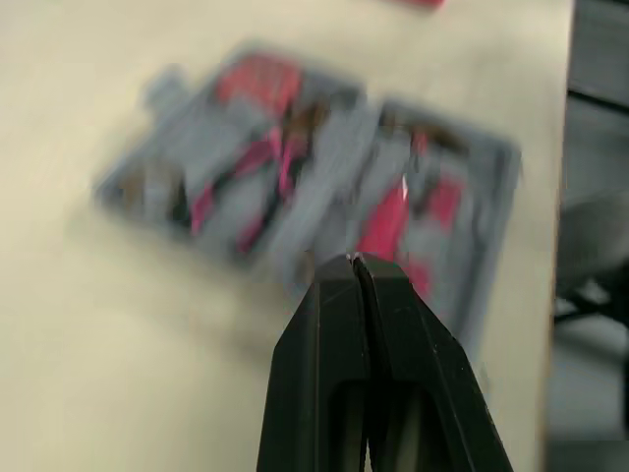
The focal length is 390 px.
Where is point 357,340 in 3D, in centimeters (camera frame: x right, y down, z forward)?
(0.7, 1.7, 6.2)

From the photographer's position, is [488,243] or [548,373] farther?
[488,243]

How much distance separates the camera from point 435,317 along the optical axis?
0.068m

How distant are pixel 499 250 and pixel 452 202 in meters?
0.046

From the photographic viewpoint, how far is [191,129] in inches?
11.56

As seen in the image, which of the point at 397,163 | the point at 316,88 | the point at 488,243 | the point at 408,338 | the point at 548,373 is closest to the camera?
the point at 408,338

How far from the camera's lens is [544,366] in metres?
0.226

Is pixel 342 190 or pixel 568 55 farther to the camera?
pixel 568 55

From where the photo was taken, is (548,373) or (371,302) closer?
(371,302)

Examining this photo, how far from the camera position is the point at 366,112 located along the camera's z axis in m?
0.318

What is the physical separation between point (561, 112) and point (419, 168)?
7.82 inches

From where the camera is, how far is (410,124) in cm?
31.3

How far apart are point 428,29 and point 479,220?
0.941 ft

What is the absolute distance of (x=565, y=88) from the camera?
39.9 centimetres

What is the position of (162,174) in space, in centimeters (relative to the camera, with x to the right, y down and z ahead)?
(-10.7, -4.3, 26.8)

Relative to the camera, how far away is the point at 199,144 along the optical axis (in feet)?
0.945

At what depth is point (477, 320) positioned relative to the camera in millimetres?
222

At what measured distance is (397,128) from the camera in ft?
1.015

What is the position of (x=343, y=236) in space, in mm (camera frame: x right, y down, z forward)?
(18, 0, 250)

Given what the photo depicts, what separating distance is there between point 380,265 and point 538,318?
0.689 feet

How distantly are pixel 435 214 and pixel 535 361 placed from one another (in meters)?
0.108

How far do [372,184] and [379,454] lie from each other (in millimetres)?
228

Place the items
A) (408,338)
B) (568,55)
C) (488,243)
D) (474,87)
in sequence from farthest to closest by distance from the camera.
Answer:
(568,55), (474,87), (488,243), (408,338)
